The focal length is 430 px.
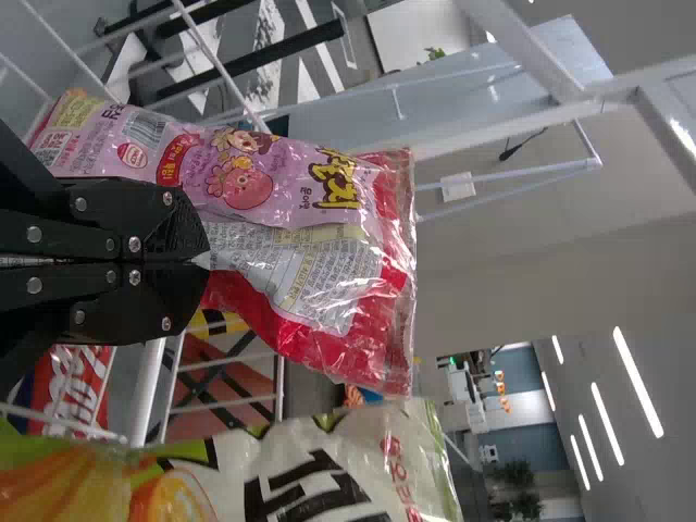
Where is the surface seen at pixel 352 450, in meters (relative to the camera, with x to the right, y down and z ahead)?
(0.000, 0.088, 0.194)

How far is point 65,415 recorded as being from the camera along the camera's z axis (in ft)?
0.759

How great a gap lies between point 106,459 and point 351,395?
0.957 metres

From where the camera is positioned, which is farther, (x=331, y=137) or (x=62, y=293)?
(x=331, y=137)

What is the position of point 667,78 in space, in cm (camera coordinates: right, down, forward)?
(19.7, -11.3, 26.6)

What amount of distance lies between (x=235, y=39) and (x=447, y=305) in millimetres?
2298

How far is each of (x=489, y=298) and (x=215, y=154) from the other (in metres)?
1.549

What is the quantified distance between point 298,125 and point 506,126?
2.001 meters

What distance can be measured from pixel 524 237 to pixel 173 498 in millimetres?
1436

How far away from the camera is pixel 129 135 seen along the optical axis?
8.05 inches

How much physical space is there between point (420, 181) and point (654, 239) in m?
0.831

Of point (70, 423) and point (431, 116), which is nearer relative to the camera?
point (70, 423)

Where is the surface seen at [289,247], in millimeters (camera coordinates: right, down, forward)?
(-26, -5, 181)

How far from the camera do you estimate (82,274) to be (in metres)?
0.108

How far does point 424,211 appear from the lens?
62.30 inches

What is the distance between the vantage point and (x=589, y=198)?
1428mm

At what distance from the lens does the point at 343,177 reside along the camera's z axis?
0.640 feet

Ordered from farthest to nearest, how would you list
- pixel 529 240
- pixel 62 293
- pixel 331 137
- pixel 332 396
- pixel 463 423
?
pixel 463 423
pixel 331 137
pixel 529 240
pixel 332 396
pixel 62 293

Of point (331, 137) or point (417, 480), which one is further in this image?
point (331, 137)

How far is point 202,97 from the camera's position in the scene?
221.3 cm

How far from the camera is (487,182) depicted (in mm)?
1578

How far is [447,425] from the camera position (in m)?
6.658

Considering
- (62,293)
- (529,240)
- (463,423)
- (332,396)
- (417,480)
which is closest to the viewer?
(62,293)
